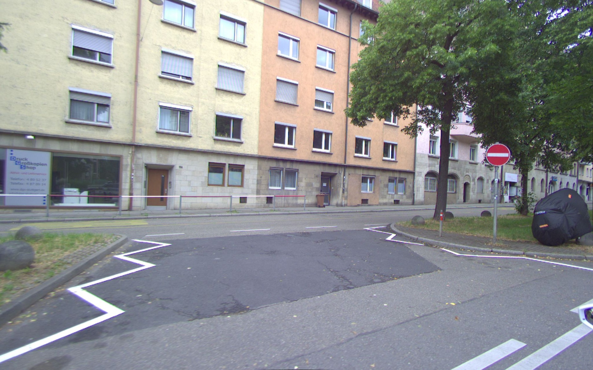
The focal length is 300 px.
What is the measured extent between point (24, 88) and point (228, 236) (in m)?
12.8

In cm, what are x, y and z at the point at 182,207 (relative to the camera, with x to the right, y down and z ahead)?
(-659, 111, 1722)

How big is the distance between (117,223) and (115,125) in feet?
21.7

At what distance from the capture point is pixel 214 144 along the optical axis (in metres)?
18.1

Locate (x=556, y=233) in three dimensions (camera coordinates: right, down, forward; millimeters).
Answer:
(6571, 1128, 7758)

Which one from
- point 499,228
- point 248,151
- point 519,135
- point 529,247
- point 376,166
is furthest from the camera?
point 376,166

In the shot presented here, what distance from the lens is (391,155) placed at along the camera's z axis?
29281 mm

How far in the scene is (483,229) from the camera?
9.93 m

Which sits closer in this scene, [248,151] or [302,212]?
[302,212]

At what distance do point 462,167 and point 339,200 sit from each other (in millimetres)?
16665

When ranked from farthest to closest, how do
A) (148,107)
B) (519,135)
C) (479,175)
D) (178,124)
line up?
(479,175)
(178,124)
(148,107)
(519,135)

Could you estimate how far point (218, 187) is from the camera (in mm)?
18270

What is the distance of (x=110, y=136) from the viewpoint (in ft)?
50.3

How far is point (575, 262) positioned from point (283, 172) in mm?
15856

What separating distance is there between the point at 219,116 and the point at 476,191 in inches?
1114

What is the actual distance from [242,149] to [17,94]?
1063 cm

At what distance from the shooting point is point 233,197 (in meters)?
18.7

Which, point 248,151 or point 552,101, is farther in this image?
point 248,151

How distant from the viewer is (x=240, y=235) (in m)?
8.64

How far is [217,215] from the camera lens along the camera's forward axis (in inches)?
589

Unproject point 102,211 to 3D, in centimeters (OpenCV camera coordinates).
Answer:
(-924, 111, 1431)

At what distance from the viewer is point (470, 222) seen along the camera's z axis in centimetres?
1152

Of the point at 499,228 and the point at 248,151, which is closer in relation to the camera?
the point at 499,228
